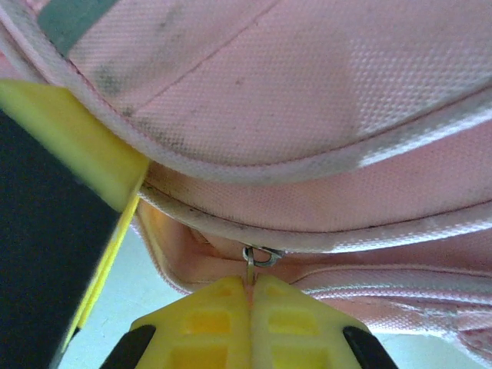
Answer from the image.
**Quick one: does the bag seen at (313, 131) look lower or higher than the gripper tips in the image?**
higher

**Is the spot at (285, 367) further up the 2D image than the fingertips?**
no

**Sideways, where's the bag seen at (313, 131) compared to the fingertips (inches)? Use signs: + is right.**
0.5

